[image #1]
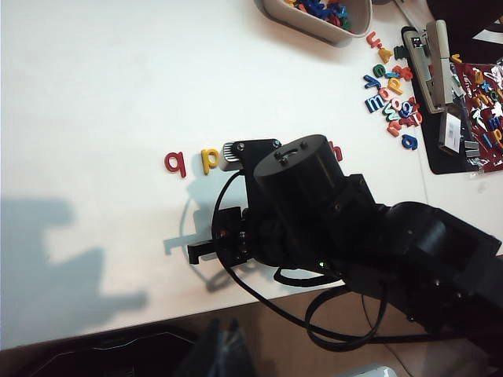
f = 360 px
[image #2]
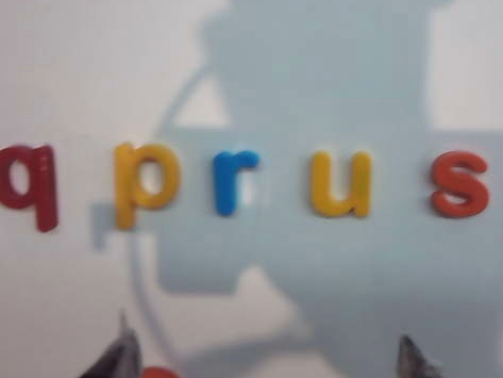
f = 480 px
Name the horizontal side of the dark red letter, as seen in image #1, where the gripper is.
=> right
